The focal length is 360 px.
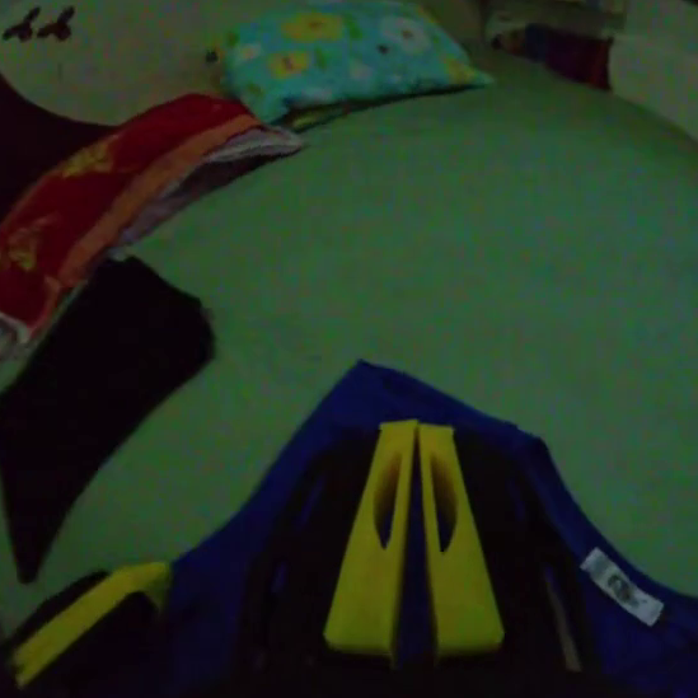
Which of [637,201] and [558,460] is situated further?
[637,201]

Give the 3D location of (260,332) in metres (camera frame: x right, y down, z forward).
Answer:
(-0.115, -0.024, 0.465)

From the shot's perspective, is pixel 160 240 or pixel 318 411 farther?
pixel 160 240

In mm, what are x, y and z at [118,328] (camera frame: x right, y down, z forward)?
(-356, -48, 509)

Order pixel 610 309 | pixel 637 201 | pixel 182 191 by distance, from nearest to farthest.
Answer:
pixel 610 309 < pixel 637 201 < pixel 182 191

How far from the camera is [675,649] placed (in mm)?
138

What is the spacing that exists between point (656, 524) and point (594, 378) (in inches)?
6.87

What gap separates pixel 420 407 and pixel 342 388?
0.272ft

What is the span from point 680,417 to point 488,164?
0.596 m

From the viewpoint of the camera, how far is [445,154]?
2.323ft

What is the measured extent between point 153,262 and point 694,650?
0.966 meters

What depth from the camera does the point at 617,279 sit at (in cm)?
42.1

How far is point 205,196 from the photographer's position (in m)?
0.795

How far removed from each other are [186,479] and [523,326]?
423 mm

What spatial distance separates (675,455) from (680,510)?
62 mm

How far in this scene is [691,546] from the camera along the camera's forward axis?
19.8cm

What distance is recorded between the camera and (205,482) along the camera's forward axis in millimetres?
351

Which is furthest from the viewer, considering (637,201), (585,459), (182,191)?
(182,191)

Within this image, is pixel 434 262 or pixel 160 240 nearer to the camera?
pixel 434 262

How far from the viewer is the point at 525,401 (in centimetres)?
33.3

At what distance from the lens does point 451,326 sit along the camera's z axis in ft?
1.348

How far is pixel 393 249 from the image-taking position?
0.518 m

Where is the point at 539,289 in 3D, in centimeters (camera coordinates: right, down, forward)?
(24.4, -8.9, 42.6)
